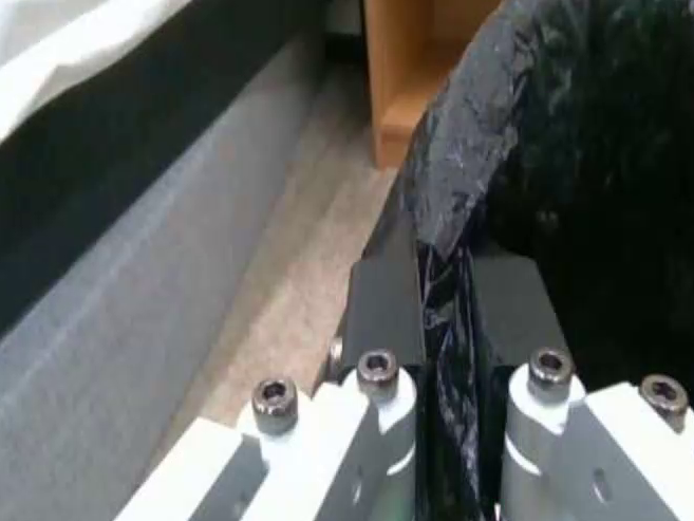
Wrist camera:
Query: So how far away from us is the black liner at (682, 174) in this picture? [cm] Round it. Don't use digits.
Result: nineteen centimetres
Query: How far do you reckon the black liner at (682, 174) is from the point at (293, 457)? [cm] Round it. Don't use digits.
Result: eighteen centimetres
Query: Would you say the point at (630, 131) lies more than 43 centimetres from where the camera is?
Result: no
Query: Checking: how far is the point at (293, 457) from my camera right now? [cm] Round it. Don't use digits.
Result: seven centimetres
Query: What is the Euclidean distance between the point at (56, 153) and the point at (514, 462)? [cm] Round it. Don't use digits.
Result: forty-three centimetres
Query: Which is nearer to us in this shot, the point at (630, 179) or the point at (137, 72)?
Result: the point at (630, 179)
